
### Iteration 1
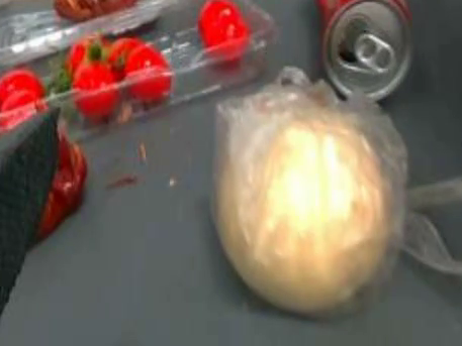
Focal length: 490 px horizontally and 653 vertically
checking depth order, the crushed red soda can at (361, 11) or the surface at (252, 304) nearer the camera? surface at (252, 304)
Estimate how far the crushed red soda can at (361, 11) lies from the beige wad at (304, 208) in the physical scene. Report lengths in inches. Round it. 6

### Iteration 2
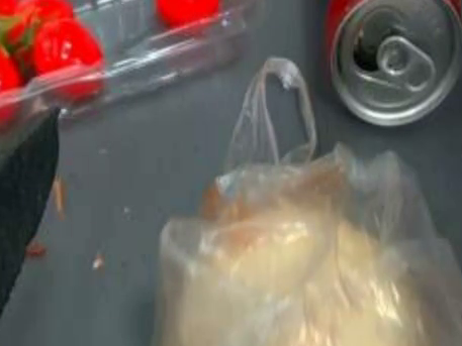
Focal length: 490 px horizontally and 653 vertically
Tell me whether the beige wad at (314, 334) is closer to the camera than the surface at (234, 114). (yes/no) yes
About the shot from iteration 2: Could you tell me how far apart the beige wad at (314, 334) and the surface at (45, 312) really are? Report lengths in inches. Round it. 4
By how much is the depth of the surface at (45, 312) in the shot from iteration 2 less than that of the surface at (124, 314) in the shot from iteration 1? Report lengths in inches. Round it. 2
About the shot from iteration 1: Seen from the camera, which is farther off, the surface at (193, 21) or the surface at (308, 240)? surface at (193, 21)
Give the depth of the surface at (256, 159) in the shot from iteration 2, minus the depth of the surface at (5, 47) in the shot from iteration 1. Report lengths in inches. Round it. -7
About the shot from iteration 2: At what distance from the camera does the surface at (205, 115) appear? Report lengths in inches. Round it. 9
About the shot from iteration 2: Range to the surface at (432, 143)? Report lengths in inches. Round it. 9
